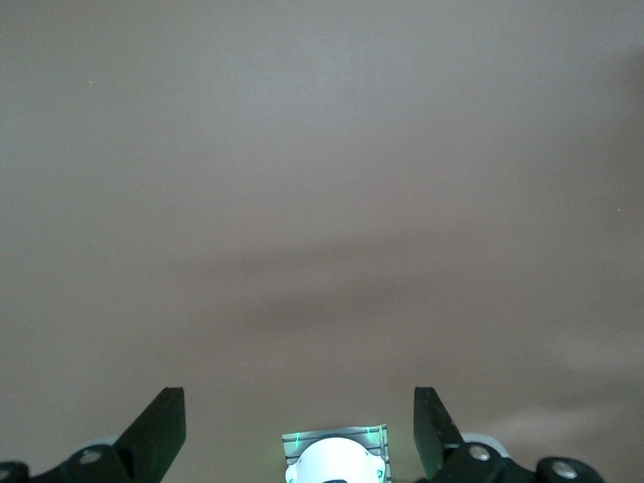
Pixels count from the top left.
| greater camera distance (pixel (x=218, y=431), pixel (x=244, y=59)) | pixel (x=218, y=431) |
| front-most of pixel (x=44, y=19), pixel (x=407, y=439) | pixel (x=44, y=19) |
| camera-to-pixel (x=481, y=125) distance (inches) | 23.4 |
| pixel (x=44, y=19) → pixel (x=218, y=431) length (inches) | 28.0 |
